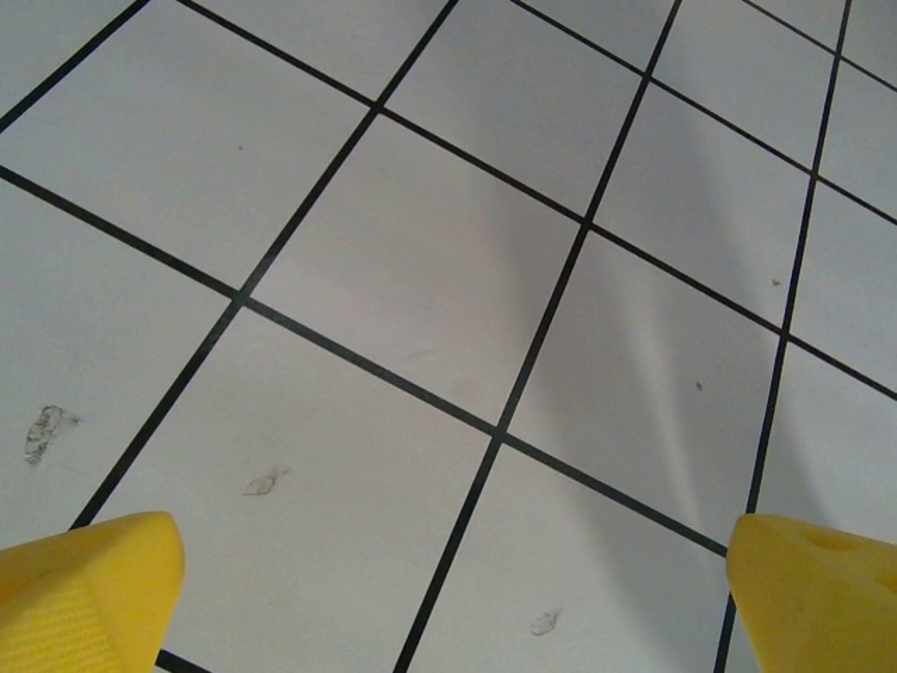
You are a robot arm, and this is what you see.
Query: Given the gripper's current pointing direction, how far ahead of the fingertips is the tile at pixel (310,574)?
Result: 4.7 cm more.
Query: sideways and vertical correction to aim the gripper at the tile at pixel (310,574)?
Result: Slide 4.2 cm left and 6.3 cm down.
